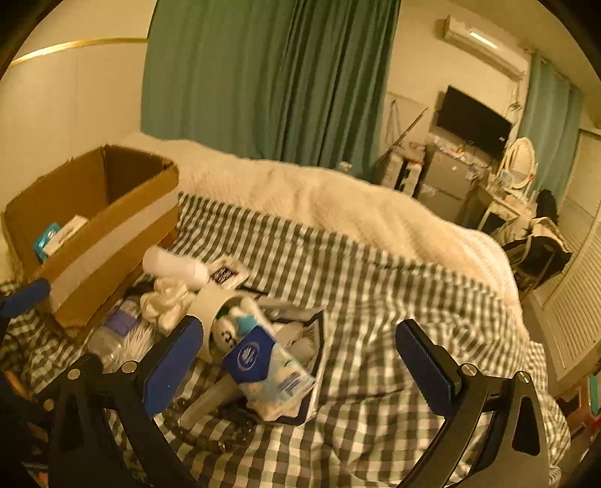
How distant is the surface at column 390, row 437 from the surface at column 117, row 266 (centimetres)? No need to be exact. Approx. 34 cm.
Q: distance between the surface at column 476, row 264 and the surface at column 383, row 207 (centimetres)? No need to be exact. Approx. 23 cm.
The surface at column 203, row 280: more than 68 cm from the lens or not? No.
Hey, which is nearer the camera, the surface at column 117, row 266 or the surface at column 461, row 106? The surface at column 117, row 266.
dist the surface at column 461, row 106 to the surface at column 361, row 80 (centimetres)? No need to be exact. Approx. 91 cm.
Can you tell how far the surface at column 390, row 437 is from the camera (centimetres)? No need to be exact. Approx. 13 cm.
